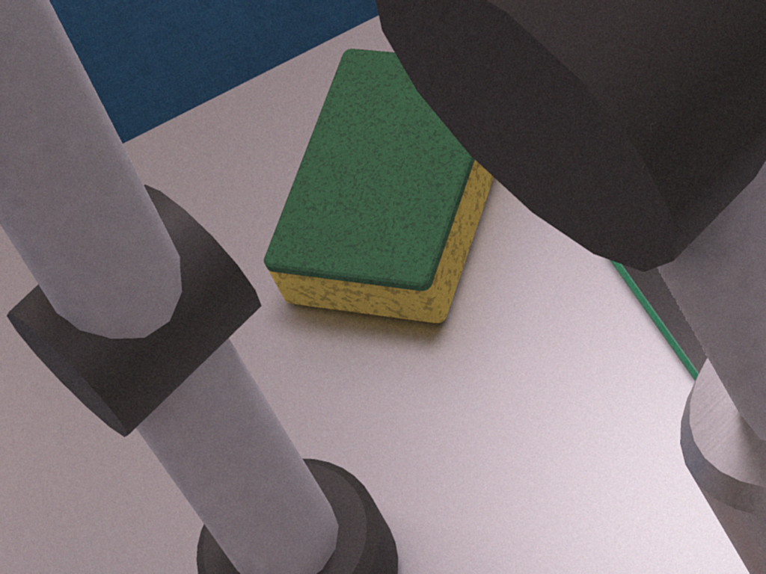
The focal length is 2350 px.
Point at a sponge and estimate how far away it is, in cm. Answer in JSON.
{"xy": [378, 201], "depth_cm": 96.7}
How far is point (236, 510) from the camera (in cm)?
82.5
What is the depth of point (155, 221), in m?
0.705
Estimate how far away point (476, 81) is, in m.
0.317
